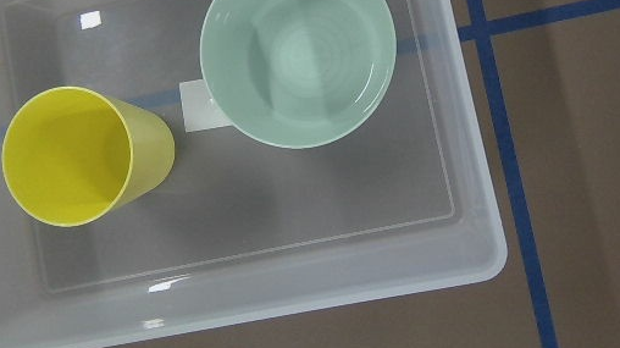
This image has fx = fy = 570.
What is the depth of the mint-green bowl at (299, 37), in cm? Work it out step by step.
Real size ≈ 12.1 cm
Edges: (200, 48), (394, 48)
Size in the image = 394 − 200 = 194 px
Depth = focal length × real size ÷ size in the image = 570 × 12.1 ÷ 194 = 35.6 cm
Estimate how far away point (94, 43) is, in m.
0.404
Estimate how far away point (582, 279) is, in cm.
35.8
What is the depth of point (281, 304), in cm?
28.5
